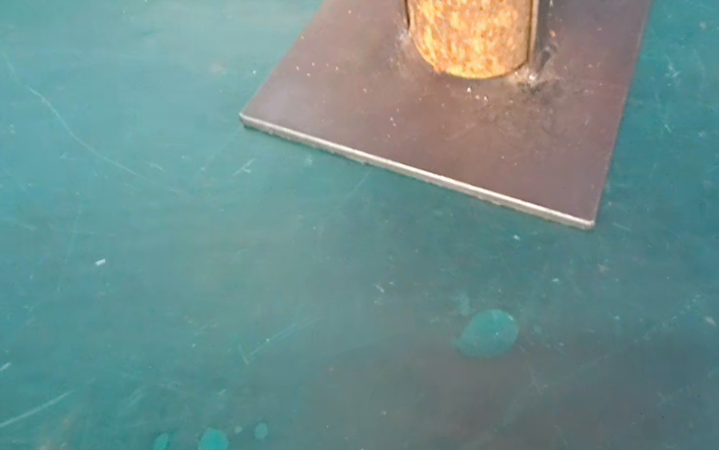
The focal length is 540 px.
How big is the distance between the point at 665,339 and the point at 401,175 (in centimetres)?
11.5

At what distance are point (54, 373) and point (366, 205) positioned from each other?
0.363ft

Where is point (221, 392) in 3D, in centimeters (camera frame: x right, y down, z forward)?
(-4.1, 5.0, 18.5)

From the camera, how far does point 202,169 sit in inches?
9.29

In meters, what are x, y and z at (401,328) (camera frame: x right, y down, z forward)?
(0.016, 0.033, 0.185)

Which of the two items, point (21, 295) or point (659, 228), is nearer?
point (659, 228)

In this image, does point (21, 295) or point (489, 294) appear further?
point (21, 295)

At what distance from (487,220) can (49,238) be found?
6.21 inches

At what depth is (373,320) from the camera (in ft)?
0.617

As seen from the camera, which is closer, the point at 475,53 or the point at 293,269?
the point at 293,269

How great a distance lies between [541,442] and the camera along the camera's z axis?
15.6cm

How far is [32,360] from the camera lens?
202mm

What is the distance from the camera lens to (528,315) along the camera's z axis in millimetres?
178

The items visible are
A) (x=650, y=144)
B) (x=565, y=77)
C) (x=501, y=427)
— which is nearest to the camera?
(x=501, y=427)

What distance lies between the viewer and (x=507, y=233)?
0.646 feet

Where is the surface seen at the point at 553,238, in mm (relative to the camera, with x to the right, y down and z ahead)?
(73, 4, 192)

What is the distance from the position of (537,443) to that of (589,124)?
12.7 centimetres

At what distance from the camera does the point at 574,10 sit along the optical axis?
255 millimetres

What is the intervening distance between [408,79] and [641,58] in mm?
110

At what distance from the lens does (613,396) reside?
158 mm

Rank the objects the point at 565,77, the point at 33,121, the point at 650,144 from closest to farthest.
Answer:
1. the point at 650,144
2. the point at 565,77
3. the point at 33,121

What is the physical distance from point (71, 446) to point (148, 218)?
7.7 cm

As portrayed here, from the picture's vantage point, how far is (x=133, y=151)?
0.246 metres
